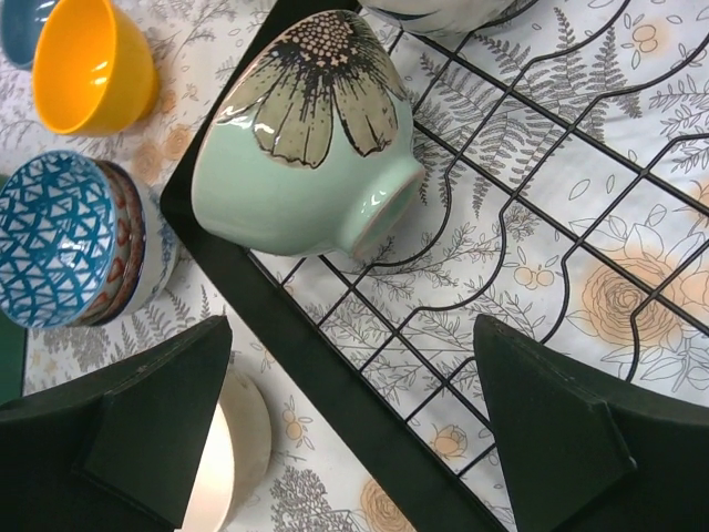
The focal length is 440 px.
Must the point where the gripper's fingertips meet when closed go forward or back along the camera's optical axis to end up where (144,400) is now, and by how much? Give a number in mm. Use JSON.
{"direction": "back", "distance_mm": 60}

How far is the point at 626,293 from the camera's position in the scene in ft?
0.66

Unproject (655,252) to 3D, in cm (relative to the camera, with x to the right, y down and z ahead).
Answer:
(13.6, -0.8, 19.5)

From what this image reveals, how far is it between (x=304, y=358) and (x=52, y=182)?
0.23 m

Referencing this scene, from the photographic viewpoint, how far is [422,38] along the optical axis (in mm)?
227

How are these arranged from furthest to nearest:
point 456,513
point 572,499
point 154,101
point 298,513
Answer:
point 154,101 > point 298,513 > point 456,513 > point 572,499

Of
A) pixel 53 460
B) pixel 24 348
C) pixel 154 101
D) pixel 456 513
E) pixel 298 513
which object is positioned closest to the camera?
pixel 53 460

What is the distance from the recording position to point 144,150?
0.37 meters

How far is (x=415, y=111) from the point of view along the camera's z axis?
0.25 m

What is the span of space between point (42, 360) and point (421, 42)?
0.46m

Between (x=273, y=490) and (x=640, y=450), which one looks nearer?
(x=640, y=450)

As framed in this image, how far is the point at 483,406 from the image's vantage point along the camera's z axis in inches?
9.00

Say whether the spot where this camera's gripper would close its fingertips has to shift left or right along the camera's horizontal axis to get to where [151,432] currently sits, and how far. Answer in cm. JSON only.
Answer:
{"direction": "left", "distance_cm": 4.2}

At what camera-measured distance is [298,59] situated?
0.15 meters

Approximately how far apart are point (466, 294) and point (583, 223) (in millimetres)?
67

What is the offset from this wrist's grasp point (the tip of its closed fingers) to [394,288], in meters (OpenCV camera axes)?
(0.025, -0.009, 0.106)

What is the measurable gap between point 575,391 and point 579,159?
164mm

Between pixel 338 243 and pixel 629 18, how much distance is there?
174mm

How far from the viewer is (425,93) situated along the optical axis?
0.25m

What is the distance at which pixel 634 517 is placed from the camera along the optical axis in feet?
0.22

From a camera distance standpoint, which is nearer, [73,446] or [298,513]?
[73,446]

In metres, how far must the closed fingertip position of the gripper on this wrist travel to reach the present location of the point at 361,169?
0.06

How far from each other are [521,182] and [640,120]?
0.190 feet

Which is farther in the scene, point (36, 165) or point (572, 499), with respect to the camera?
point (36, 165)

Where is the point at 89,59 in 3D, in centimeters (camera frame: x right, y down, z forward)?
(-22.3, -17.8, 36.2)

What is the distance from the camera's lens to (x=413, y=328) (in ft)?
0.82

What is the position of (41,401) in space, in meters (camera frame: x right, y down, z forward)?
(-0.055, 0.023, 0.076)
